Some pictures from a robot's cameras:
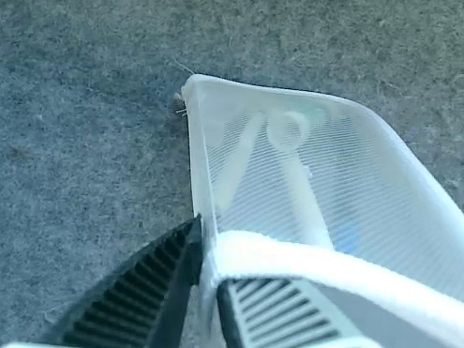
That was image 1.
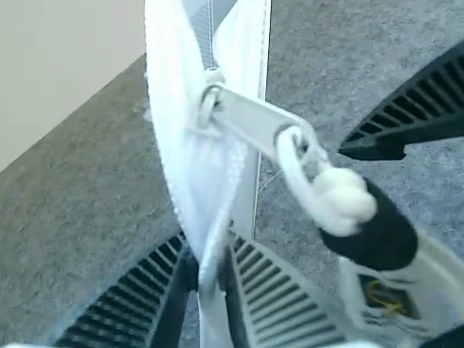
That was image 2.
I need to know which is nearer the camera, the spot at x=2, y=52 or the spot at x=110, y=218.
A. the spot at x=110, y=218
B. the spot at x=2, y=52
A

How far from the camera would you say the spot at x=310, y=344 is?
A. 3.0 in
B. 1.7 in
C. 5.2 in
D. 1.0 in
A

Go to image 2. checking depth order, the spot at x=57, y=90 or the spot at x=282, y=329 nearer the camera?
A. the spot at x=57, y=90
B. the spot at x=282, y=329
B

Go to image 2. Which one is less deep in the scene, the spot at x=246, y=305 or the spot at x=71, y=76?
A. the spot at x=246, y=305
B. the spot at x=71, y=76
A

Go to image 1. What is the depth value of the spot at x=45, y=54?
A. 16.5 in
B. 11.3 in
B

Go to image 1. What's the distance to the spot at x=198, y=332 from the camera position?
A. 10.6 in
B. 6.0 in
A

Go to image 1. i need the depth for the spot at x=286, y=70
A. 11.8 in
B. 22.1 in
A

